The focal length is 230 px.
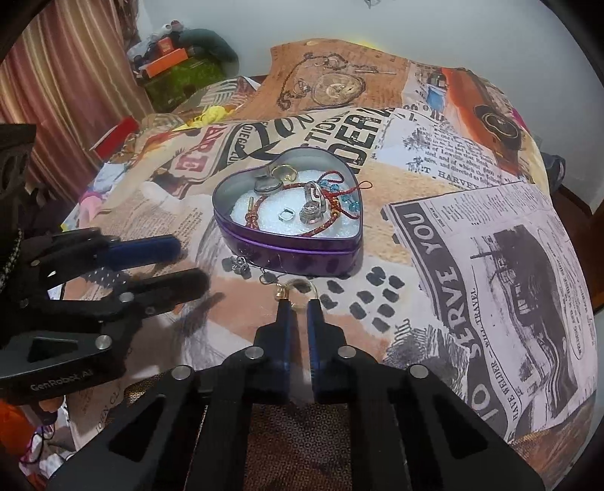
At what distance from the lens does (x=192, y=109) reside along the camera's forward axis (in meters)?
0.86

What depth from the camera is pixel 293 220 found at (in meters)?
0.15

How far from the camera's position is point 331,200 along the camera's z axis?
14.9 centimetres

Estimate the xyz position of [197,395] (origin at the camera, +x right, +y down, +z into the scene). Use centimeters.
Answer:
(-3.2, 4.8, 6.1)

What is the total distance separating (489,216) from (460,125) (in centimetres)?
36.7

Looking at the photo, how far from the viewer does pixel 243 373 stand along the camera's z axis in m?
0.07

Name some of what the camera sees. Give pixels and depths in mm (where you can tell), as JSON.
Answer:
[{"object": "small silver earring", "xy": [239, 265], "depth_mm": 151}, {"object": "purple heart-shaped tin", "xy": [279, 252], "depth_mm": 133}, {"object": "red cord bracelet", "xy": [335, 196]}, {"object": "gold ring", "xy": [298, 287]}]

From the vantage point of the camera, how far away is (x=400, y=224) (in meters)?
0.16

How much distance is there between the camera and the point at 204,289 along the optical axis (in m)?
0.12

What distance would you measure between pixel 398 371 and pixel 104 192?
885mm

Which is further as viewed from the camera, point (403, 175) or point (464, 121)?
point (464, 121)

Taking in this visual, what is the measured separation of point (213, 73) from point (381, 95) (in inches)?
58.89

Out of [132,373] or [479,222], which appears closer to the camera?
[132,373]

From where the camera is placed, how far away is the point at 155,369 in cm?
10.0

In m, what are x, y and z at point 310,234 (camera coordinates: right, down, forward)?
(0.009, -0.009, 0.132)

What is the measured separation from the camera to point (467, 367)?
3.55 inches

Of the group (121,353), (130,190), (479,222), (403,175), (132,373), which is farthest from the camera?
(130,190)

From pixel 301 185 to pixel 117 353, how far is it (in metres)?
0.15
